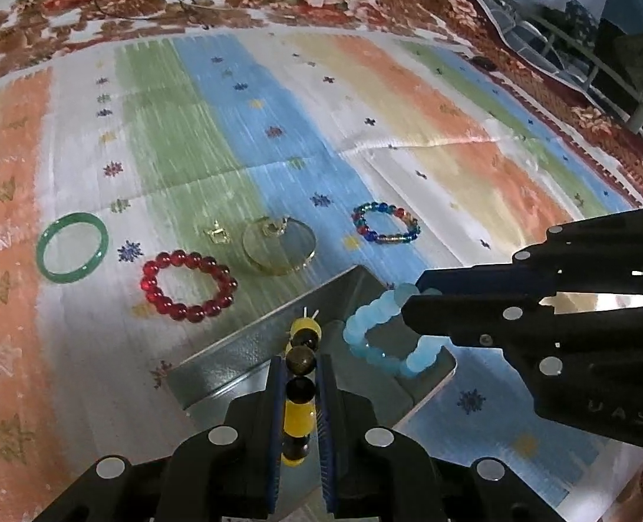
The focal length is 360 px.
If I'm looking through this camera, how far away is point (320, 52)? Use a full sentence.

Point (320, 52) has a depth from the camera of 60.5 cm.

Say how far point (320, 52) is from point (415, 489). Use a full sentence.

The vector from point (320, 52) to point (415, 489) has a length of 70.1 cm.

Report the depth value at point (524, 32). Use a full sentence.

From where the picture was taken, point (524, 32) is about 101.3 cm away.

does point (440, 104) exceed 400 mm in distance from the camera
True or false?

true

